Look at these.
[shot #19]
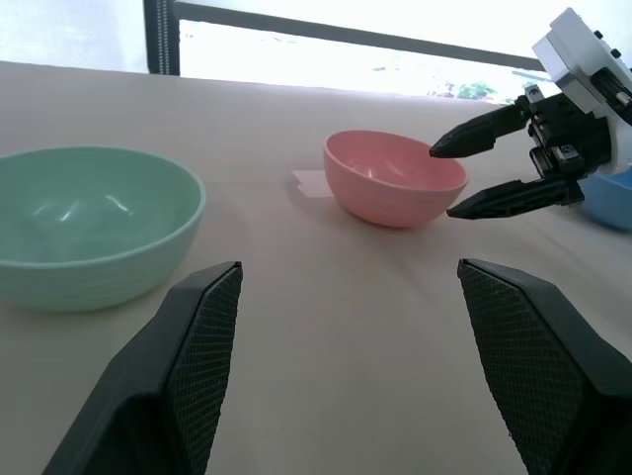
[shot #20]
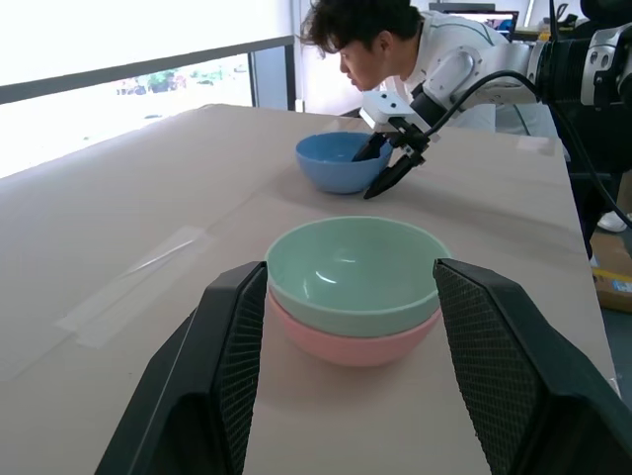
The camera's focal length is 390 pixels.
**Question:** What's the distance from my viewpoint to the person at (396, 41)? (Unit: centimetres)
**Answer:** 55.7

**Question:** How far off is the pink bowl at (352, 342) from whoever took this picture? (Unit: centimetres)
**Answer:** 23.6

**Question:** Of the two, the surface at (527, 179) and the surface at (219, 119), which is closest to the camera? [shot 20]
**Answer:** surface at (527, 179)

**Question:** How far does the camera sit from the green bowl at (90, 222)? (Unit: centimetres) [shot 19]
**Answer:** 27.1

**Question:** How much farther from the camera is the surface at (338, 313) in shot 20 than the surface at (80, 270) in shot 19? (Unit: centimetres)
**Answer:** 4.7

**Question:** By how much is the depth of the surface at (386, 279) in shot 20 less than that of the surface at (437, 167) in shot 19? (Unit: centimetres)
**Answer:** 5.4

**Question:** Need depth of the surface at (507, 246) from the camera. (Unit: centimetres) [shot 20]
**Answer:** 40.8

